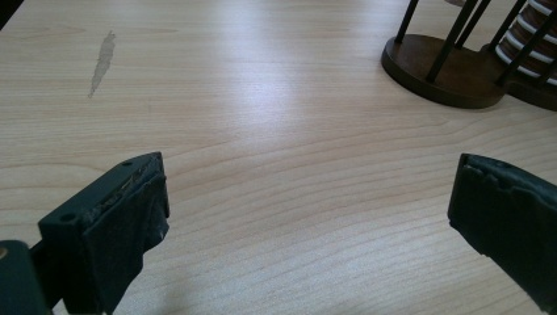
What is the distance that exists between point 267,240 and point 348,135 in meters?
0.09

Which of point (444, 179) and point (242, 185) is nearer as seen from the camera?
point (242, 185)

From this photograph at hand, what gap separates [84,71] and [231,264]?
173 millimetres

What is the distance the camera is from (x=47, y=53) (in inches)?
8.02

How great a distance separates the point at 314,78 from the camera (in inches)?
8.96

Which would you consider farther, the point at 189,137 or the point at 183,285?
the point at 189,137

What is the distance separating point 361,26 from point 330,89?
0.15 metres

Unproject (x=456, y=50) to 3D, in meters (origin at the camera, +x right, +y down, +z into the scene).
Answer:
(0.172, -0.104, 0.274)

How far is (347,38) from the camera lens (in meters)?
0.29

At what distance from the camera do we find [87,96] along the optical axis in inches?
6.97

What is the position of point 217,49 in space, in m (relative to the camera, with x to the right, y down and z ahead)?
(-0.052, -0.092, 0.240)

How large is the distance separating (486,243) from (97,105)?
0.20 m

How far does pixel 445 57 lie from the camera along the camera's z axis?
210mm

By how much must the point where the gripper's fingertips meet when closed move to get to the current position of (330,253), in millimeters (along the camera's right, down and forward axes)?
(13, 35, 12)

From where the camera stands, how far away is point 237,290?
0.11 metres

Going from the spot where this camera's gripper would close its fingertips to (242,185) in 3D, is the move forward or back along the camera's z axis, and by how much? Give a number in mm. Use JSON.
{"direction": "forward", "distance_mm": 32}

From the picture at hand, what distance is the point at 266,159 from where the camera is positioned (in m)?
0.16

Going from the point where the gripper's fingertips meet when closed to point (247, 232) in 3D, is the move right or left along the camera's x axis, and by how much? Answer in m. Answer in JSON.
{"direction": "left", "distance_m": 0.023}

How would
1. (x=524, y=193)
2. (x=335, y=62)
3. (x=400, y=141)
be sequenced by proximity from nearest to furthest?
(x=524, y=193) < (x=400, y=141) < (x=335, y=62)

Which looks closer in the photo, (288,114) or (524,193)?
(524,193)

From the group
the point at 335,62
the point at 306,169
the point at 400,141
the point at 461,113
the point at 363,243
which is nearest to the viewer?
the point at 363,243

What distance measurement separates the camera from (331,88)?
0.22 metres

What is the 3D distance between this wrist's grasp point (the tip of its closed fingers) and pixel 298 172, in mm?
43

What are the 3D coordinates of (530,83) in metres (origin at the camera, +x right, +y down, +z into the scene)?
(0.217, -0.064, 0.244)

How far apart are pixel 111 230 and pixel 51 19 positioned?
0.27 m

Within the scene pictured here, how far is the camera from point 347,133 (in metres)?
0.18

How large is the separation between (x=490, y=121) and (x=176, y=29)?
0.27 m
